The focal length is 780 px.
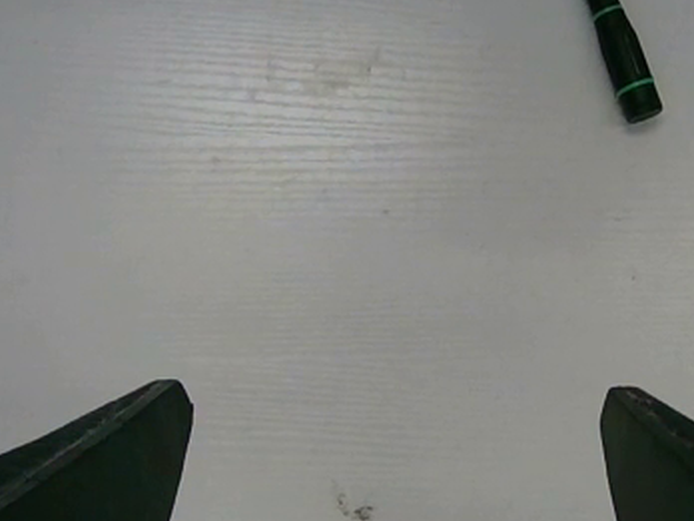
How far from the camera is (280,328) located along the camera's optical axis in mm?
336

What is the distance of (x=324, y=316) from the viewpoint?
336mm

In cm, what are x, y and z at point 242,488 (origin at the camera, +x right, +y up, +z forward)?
(-4.4, -9.7, 33.2)

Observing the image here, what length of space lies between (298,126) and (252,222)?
0.05 m

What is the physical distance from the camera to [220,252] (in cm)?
34.0

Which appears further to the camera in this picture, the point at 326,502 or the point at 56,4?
the point at 56,4

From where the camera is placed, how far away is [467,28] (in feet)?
1.12

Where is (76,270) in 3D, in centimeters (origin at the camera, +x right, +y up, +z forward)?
(-11.4, -0.5, 34.2)

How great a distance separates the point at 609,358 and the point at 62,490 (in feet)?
0.89

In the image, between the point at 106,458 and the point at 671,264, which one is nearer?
the point at 106,458

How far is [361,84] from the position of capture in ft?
1.12

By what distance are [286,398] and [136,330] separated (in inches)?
2.74

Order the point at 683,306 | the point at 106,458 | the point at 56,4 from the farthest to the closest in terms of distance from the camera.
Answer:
the point at 56,4
the point at 683,306
the point at 106,458

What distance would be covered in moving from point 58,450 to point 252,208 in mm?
237

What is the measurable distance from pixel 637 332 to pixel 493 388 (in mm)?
68

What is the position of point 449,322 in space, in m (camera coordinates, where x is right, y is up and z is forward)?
(0.045, -0.027, 0.333)

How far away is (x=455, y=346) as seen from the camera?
0.33 m

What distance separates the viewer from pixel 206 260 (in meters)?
0.34

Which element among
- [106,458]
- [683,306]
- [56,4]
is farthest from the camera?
[56,4]

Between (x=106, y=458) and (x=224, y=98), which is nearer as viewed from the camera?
(x=106, y=458)

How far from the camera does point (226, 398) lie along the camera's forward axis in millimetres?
335

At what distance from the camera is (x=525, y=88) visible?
339 millimetres

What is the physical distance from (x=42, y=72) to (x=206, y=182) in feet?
0.28
